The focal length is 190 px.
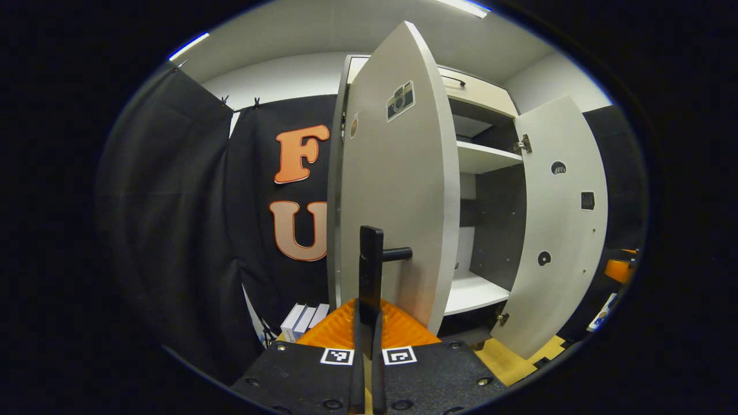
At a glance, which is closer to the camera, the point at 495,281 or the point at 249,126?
the point at 495,281

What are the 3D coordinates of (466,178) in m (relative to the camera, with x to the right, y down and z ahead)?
(0.381, -0.139, 0.639)

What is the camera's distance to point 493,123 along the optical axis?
16.77 inches

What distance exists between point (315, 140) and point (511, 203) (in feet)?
2.684

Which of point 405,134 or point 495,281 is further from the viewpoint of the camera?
point 495,281

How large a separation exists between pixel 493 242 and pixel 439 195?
59.6 centimetres

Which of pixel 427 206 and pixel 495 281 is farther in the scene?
pixel 495 281

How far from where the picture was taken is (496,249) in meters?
0.502

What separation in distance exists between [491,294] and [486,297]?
0.104ft

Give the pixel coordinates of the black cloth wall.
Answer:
[173,231]

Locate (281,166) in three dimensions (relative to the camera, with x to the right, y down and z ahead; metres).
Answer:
(-0.402, -0.227, 0.760)

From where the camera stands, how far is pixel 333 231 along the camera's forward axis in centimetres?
31.7

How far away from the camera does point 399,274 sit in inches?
5.10

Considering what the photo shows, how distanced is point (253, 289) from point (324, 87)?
135.5 centimetres

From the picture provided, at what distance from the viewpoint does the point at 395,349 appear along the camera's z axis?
0.063 metres

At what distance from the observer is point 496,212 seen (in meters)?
0.512

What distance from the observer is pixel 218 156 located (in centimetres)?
64.6

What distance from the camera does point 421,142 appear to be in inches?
4.32
